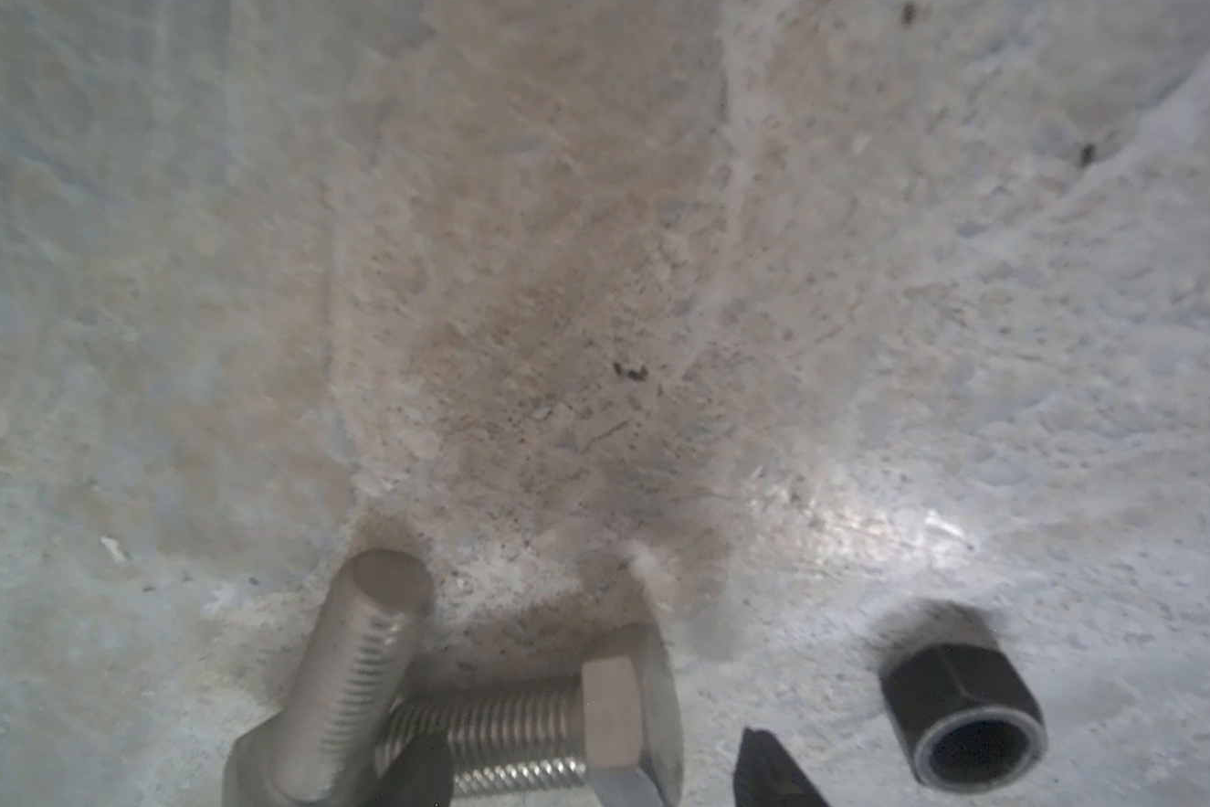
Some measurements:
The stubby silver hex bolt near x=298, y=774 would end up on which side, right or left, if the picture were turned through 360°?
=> left
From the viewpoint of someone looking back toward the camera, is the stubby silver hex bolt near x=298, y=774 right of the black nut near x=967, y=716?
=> yes
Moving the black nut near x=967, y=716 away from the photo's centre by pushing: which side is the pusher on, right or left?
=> left
